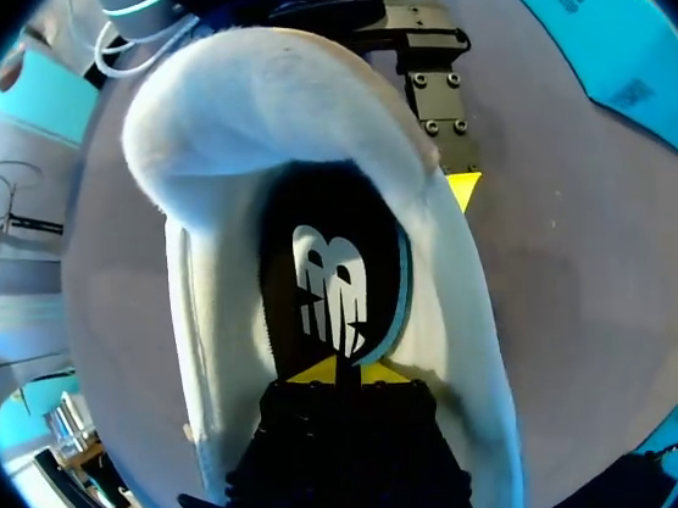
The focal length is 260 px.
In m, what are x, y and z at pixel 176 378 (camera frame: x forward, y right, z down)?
(0.152, -0.127, 0.094)

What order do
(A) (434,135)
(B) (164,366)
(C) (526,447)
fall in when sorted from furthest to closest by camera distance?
(B) (164,366), (C) (526,447), (A) (434,135)

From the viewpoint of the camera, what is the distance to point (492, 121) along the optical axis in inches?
5.00

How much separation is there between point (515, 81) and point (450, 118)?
0.417 ft

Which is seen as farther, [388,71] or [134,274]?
[134,274]

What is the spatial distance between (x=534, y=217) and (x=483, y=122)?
0.220 ft

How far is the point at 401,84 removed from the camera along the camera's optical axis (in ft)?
0.45

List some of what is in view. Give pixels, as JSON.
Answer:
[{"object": "black insole", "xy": [333, 274]}]

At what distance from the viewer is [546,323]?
11.4 cm

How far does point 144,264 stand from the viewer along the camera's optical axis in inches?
6.39

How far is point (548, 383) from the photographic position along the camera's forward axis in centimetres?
11.0

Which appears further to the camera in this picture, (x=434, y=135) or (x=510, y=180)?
(x=510, y=180)

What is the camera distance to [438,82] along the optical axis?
0.256ft

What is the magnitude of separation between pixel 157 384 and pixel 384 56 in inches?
12.22

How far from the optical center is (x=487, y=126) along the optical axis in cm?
12.8

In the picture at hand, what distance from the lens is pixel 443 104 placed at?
0.08 metres

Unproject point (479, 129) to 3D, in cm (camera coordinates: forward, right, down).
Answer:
(12.8, 8.6, -7.8)

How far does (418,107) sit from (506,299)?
0.11 metres
